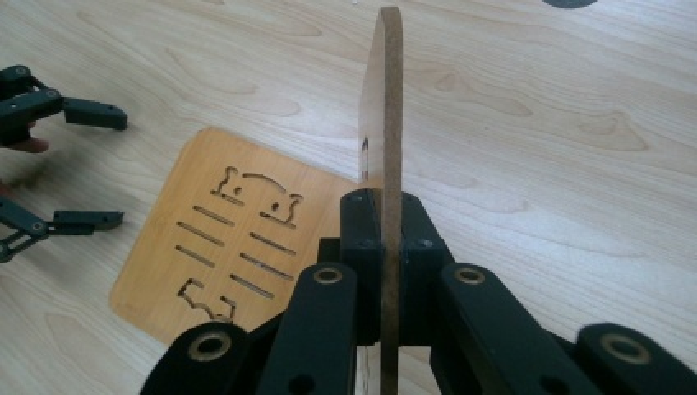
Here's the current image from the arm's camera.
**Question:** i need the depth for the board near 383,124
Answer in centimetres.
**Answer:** About 8.0 cm.

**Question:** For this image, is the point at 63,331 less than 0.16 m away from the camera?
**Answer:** No.

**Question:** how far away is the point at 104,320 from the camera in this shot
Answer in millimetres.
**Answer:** About 255 mm.

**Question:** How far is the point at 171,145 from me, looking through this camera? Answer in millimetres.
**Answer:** About 279 mm.

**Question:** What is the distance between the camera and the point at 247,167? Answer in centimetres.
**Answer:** About 25.2 cm.

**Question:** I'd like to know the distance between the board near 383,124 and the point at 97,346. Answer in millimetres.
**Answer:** About 280 mm.

